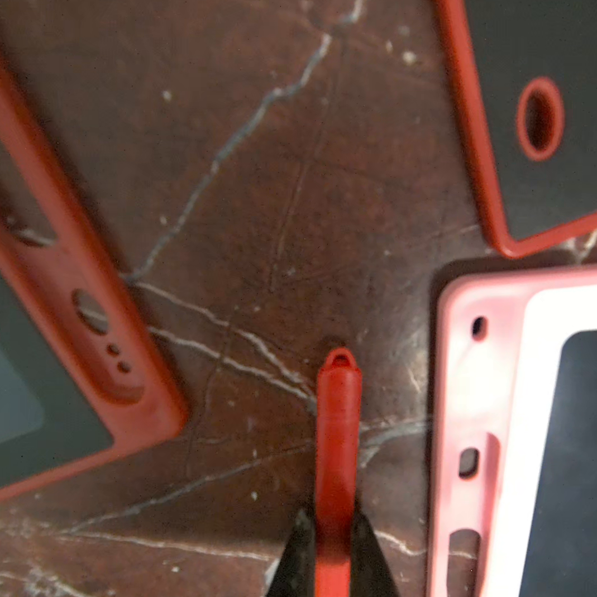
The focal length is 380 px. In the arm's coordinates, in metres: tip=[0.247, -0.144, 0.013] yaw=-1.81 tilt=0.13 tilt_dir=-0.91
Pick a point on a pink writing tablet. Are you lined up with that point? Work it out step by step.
Pink writing tablet: pixel (480, 390)
Spot straight below the gripper: (331, 529)
Error right in the picture ≈ 0.031 m
Error up in the picture ≈ 0.039 m
Picture right, in the arm's axes = (cos(yaw), sin(yaw)) = (cos(-1.81), sin(-1.81)) = (-0.237, -0.972)
Picture up, in the arm's axes = (-sin(yaw), cos(yaw)) = (0.972, -0.237)
Move = error right · picture right + error up · picture up = 0.031 · (-0.237, -0.972) + 0.039 · (0.972, -0.237) = (0.031, -0.039) m
Goal = tip + move = (0.247, -0.144) + (0.031, -0.039) = (0.278, -0.183) m
Distance to move = √(0.031² + (-0.039)²) = 0.050 m
Lined up (within 0.02 m)? 0.050 ≥ 0.02, so no
